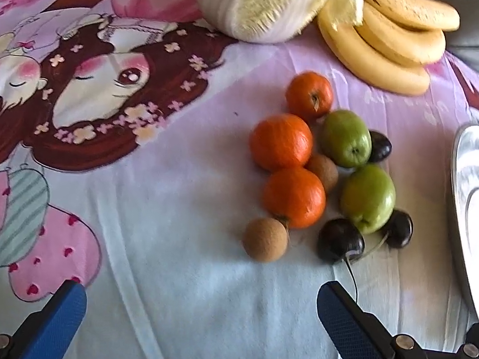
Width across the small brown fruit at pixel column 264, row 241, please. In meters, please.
0.025 m

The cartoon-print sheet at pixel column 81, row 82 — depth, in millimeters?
207 mm

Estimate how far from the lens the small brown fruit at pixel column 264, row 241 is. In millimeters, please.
143 mm

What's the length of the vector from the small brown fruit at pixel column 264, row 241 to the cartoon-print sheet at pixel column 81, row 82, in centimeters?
19.5 cm

